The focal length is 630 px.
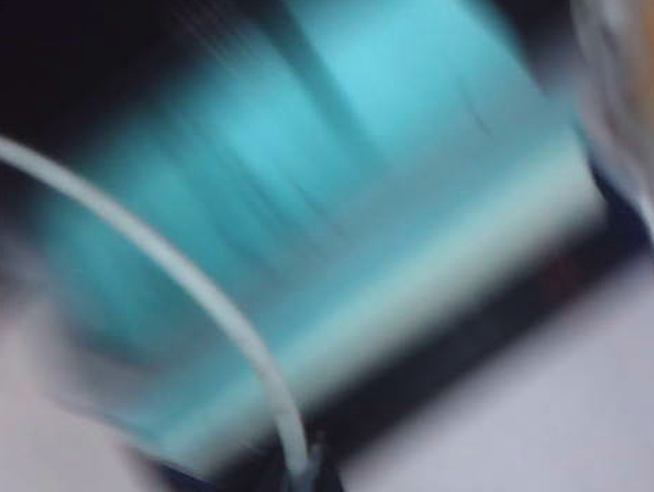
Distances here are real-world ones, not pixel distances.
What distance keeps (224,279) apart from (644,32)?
0.24 meters

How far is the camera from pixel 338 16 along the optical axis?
0.33m

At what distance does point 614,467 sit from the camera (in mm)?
320

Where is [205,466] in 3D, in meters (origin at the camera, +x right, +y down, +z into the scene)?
(-0.059, 0.107, 0.318)

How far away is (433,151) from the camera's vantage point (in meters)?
0.29

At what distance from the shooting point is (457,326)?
0.32m

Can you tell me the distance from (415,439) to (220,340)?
13.1 cm

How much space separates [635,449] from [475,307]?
10.9cm

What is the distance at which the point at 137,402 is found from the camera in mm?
283

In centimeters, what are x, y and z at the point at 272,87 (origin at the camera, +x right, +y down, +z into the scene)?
(-2.9, -8.3, 32.9)

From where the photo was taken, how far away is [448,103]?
30.1 centimetres

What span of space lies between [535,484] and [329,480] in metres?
0.28

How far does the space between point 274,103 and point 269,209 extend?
5.9 centimetres

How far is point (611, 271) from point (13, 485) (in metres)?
0.37

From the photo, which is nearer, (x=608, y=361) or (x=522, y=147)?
(x=522, y=147)

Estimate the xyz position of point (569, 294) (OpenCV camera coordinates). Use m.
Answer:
(0.127, 0.026, 0.327)

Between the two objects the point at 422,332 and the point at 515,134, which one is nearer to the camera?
the point at 515,134

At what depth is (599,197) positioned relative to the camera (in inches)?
12.27

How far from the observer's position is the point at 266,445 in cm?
31.8

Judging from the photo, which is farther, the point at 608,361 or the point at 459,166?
the point at 608,361

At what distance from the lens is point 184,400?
28.5cm
